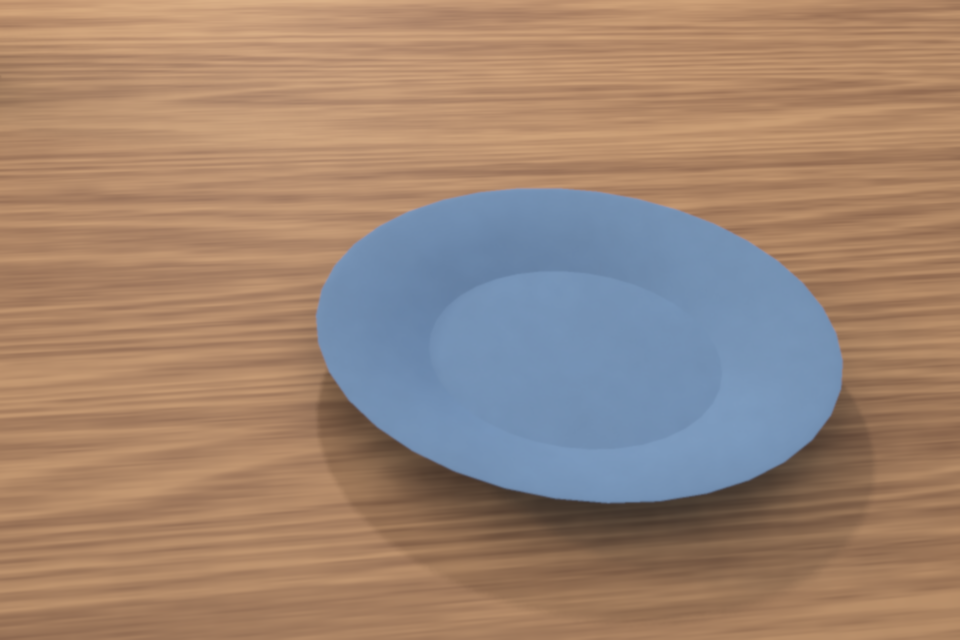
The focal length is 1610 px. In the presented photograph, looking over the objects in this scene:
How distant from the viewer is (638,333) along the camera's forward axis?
576 mm

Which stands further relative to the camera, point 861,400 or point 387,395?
point 861,400

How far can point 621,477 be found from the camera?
1.635 feet

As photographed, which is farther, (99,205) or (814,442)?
(99,205)

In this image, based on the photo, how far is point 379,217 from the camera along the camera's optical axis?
0.633 metres

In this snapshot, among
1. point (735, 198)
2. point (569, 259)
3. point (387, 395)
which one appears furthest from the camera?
point (735, 198)

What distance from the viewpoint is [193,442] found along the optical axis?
516mm

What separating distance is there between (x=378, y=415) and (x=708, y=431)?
0.357 feet

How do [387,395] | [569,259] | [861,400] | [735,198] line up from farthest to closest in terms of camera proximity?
[735,198]
[569,259]
[861,400]
[387,395]

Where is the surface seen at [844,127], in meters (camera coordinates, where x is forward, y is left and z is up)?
(0.724, -0.164, 0.086)

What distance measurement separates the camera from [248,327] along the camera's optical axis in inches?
22.38

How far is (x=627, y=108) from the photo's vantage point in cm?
72.3

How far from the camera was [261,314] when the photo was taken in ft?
1.888

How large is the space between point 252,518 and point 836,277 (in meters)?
0.258

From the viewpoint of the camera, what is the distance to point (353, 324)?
55.1 cm

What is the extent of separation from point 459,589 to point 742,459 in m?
0.101

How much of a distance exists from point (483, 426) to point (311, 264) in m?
0.116

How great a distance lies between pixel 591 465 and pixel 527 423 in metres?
0.034

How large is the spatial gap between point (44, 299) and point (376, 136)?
17.3 centimetres

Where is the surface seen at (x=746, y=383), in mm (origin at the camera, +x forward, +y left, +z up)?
(551, -91, -22)

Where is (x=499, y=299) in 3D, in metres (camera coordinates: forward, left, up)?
(0.587, -0.007, 0.007)

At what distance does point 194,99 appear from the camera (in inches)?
27.54
